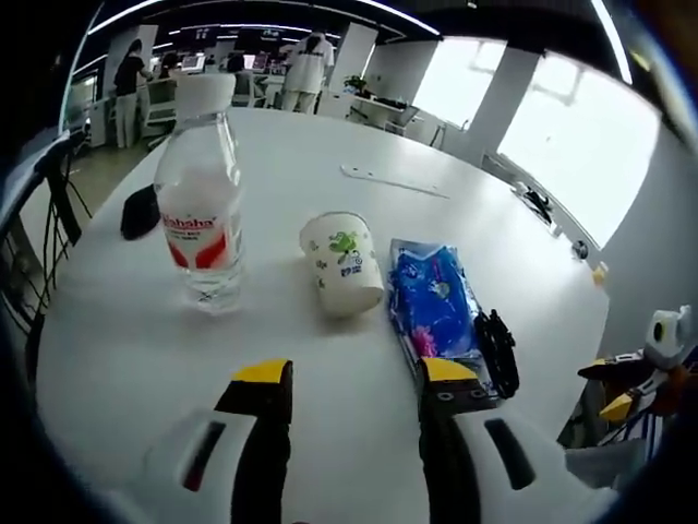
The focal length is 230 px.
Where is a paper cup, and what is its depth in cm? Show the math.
Position in the image: (335, 239)
Edge pixels: (326, 213), (361, 312)
Apparent span = sqrt((361 - 326)**2 + (312 - 213)**2) = 105 px
Real span ~ 9.6 cm
Depth = focal length * real span / apparent span = 230 * 9.6 / 105 = 21.0 cm
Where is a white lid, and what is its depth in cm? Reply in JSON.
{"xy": [202, 93], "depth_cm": 6.5}
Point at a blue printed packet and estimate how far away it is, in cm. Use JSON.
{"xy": [434, 308], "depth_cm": 22.5}
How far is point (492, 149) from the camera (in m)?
2.407
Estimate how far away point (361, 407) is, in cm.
15.5
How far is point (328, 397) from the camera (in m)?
0.155
